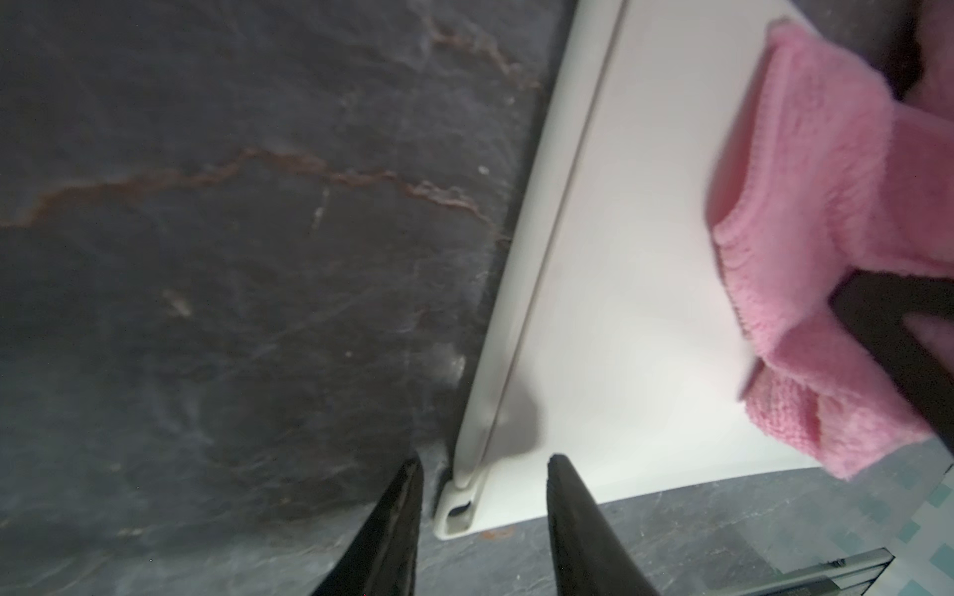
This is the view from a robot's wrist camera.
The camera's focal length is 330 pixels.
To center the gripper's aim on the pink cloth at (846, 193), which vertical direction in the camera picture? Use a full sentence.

Going by the hand-eye camera, the hand must shift toward the pink cloth up.

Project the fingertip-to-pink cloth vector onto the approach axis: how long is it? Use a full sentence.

For the fingertips to be even with the pink cloth, the arm must advance 4.0 cm.

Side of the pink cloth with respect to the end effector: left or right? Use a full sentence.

To reach the pink cloth, the hand has to go right.

